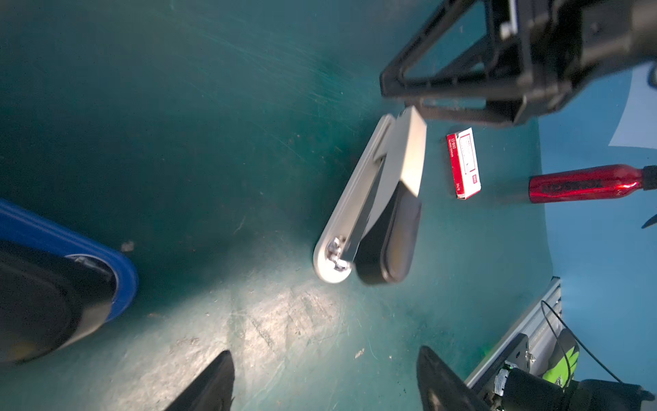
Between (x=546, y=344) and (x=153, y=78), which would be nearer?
(x=153, y=78)

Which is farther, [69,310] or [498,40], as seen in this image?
[498,40]

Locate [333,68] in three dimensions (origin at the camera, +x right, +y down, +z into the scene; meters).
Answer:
(0.009, -0.122, 0.190)

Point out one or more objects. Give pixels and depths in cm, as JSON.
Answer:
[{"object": "blue stapler", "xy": [71, 249], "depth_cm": 10.8}]

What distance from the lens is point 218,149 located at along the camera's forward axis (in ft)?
0.477

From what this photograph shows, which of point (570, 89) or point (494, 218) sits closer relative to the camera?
point (570, 89)

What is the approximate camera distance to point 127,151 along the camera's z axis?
0.401 ft

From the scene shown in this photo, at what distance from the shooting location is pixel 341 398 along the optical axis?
0.658 ft

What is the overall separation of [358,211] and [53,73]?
0.185 m

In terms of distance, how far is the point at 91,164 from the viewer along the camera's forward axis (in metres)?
0.115

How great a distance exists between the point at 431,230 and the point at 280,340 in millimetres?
196

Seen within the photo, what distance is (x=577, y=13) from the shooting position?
0.310 feet

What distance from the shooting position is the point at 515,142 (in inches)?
14.86

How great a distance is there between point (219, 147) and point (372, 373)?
0.222 m

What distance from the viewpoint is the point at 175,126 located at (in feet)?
0.437

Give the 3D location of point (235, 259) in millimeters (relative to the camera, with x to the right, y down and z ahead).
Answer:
(-58, 20, 152)

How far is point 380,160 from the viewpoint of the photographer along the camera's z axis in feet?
0.645

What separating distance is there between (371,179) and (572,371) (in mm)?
657
